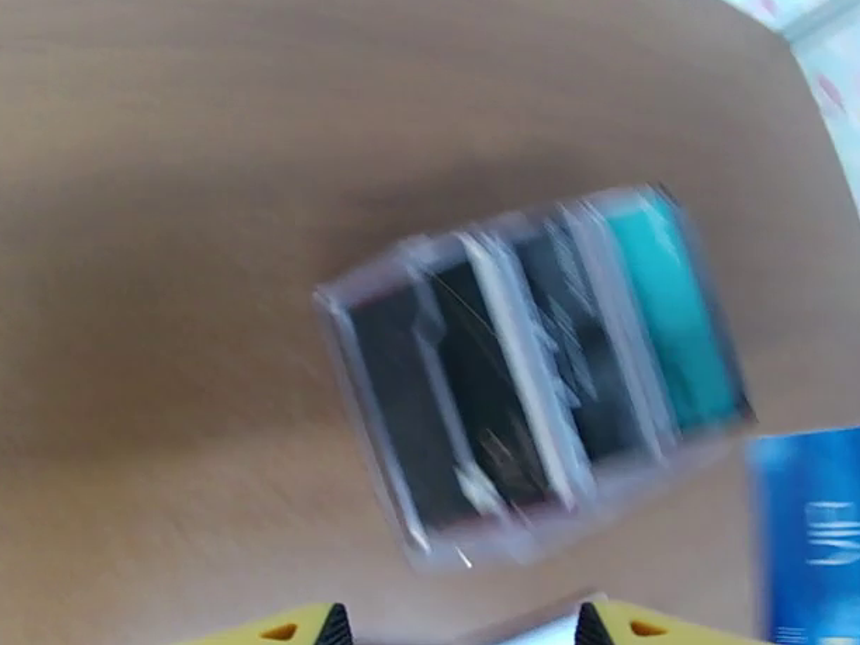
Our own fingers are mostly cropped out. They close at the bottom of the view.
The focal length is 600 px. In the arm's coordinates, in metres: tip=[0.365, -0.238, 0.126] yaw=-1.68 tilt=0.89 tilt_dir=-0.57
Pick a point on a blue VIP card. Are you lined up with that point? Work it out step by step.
Blue VIP card: at (839, 489)
Spot straight below the gripper: (312, 554)
Offset right in the picture ≈ 0.103 m
Offset up in the picture ≈ 0.016 m
Picture right, in the arm's axes = (cos(yaw), sin(yaw)) = (cos(-1.68), sin(-1.68)) = (-0.109, -0.994)
Picture up, in the arm's axes = (-sin(yaw), cos(yaw)) = (0.994, -0.109)
Move = offset right · picture right + offset up · picture up = 0.103 · (-0.109, -0.994) + 0.016 · (0.994, -0.109) = (0.005, -0.104) m
Target = tip + move = (0.365, -0.238) + (0.005, -0.104) = (0.370, -0.342) m
Length of the move = √(0.005² + (-0.104)²) = 0.104 m
Lined up (within 0.02 m)? 0.104 ≥ 0.02, so no
